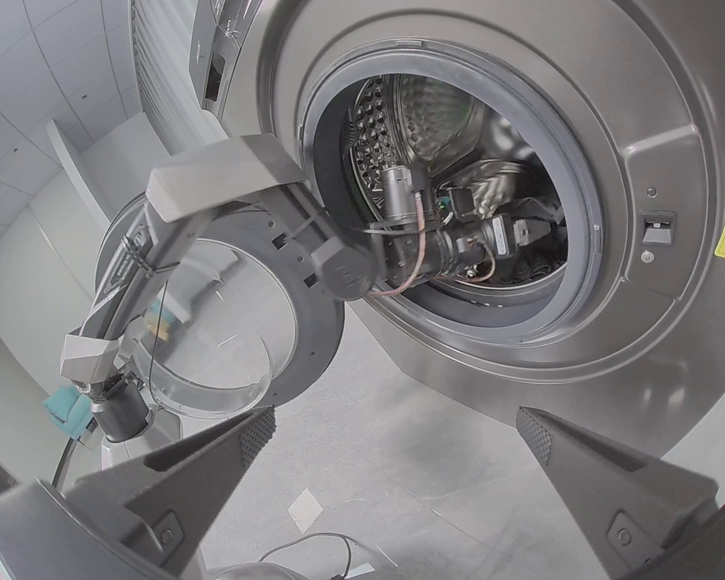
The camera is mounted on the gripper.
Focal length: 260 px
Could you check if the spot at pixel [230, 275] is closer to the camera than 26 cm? no
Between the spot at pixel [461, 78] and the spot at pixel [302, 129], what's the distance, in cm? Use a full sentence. The direct distance between the spot at pixel [461, 78] and the spot at pixel [302, 129] works out to 17.8 cm.
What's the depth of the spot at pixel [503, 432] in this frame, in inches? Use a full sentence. Measured from the camera, the spot at pixel [503, 432] is 17.4 in away.
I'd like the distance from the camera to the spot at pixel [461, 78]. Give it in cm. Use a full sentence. The spot at pixel [461, 78] is at a depth of 11.1 cm.
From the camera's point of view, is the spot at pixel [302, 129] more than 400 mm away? no
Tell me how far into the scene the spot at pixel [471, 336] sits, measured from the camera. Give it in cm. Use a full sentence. The spot at pixel [471, 336] lies at roughly 30.6 cm from the camera.
